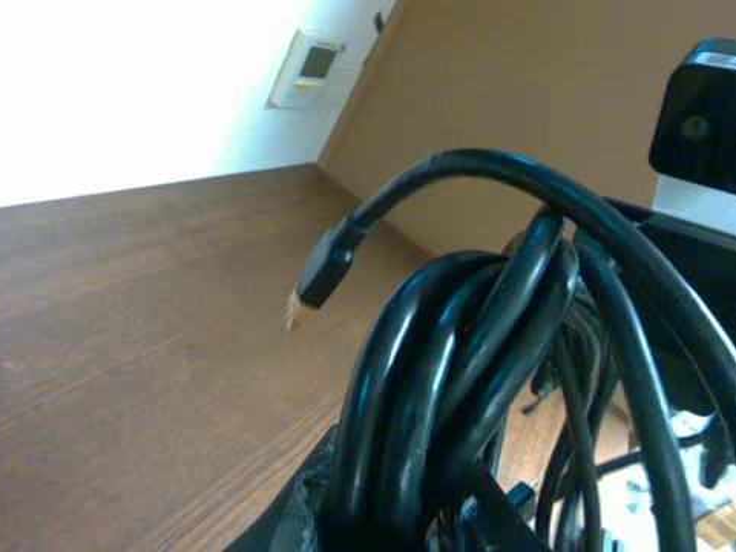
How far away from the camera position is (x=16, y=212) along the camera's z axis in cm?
57.4

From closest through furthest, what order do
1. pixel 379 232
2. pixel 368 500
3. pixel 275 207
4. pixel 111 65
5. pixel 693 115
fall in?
pixel 368 500, pixel 693 115, pixel 111 65, pixel 275 207, pixel 379 232

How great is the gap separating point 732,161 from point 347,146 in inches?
36.52

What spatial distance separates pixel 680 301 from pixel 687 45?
33.20 inches

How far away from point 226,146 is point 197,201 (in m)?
0.109

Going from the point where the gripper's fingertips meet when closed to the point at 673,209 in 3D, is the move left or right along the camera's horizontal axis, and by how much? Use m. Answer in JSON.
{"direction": "right", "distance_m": 0.115}

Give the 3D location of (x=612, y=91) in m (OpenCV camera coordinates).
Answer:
(0.395, -0.299, 0.774)

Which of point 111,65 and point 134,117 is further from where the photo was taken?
point 134,117

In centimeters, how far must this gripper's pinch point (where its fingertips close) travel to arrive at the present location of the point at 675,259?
14.1

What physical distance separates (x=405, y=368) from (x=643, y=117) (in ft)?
2.782

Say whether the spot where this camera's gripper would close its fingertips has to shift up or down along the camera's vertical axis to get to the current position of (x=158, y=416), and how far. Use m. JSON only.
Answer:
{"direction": "down", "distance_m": 0.094}

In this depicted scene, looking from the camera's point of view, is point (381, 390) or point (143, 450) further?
point (143, 450)

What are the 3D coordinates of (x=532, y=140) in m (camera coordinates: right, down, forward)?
(0.291, -0.239, 0.857)

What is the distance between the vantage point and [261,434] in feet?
1.638

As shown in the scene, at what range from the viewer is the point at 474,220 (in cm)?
94.7

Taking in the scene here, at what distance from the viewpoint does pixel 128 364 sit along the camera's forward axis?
0.492 meters

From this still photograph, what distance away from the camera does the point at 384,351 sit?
8.1 cm

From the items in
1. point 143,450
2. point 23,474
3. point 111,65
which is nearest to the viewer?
point 23,474

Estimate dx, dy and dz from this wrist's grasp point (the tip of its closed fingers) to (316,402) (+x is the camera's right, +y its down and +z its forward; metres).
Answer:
(-0.063, 0.108, 0.470)

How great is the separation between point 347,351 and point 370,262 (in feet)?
0.793

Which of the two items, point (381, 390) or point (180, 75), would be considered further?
point (180, 75)

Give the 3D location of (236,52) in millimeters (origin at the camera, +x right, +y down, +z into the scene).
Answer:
(-177, -303, 688)

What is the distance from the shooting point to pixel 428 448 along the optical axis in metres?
0.082

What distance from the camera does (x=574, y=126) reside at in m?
0.818

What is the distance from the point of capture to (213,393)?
512mm

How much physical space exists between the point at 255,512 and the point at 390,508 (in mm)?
415

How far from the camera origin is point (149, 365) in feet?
1.645
